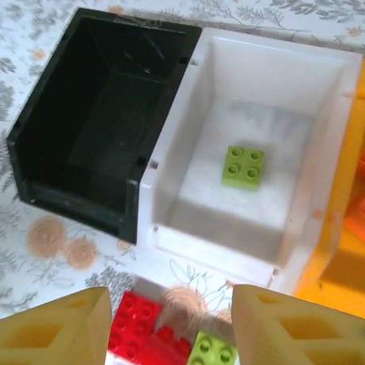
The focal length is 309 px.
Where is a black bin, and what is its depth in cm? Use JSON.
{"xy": [102, 144], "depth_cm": 31.6}
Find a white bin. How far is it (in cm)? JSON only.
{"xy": [177, 167], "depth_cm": 25.7}
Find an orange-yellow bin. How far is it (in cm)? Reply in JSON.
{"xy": [344, 269], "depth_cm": 24.4}
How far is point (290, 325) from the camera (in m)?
0.071
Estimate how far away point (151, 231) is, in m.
0.237
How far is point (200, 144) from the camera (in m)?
0.302
